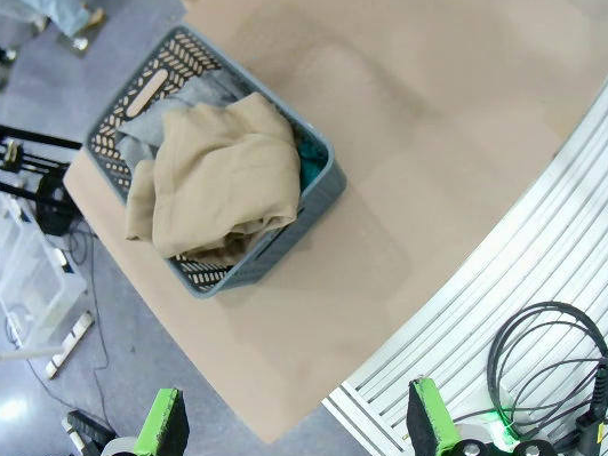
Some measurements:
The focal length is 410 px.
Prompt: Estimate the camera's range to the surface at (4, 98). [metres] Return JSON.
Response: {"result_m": 2.146}

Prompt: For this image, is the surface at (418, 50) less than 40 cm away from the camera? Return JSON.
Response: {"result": false}

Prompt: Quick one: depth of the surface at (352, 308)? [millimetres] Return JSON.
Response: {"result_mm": 516}

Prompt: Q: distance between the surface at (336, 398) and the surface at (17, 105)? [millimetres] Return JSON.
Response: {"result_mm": 2591}

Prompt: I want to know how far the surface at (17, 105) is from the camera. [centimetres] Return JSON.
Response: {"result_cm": 207.8}

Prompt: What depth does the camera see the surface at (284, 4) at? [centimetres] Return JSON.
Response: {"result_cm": 58.4}

